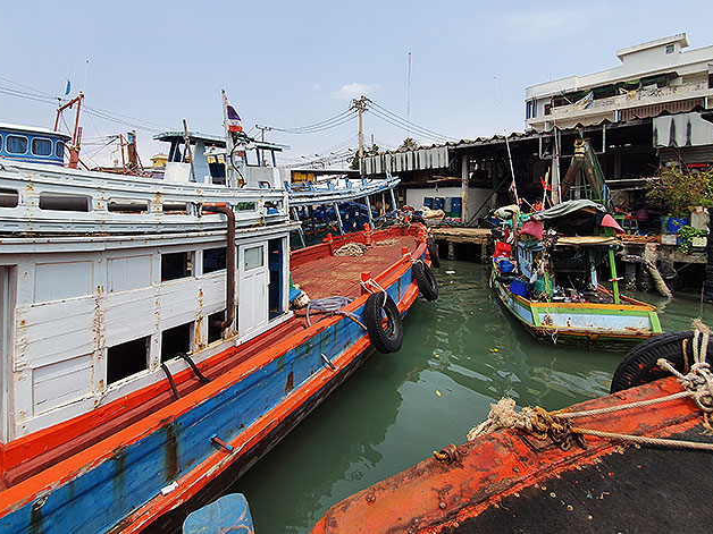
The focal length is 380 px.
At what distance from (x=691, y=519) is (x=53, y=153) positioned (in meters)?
11.3

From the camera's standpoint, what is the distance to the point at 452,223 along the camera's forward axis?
940 inches

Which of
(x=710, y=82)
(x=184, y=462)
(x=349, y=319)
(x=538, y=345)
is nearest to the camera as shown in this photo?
(x=184, y=462)

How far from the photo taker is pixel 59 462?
9.48 ft

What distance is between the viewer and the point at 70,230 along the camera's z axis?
2.91m

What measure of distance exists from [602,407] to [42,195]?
4.31 m

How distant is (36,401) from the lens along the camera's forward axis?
2882mm

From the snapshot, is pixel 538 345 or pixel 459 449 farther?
pixel 538 345

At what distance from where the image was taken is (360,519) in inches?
63.2

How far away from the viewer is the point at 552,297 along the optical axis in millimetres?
8381

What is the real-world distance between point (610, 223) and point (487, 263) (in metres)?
11.5

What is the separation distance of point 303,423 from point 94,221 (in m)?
3.87

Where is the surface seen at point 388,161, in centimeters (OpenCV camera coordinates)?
(233, -758, 2705)

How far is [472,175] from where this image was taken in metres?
26.5

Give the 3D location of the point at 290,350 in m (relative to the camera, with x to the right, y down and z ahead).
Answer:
(-0.85, 1.07, 4.80)

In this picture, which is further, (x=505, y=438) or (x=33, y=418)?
(x=33, y=418)

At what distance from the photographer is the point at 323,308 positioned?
6266mm

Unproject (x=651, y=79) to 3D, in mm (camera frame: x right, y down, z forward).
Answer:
(18681, -11871, 23853)

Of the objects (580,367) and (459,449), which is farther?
(580,367)

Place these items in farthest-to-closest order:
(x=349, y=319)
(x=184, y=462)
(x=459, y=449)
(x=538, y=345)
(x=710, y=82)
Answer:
(x=710, y=82) > (x=538, y=345) > (x=349, y=319) > (x=184, y=462) > (x=459, y=449)

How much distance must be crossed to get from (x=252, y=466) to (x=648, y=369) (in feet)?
13.6

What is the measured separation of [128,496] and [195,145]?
7927 mm

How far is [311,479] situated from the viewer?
15.1ft
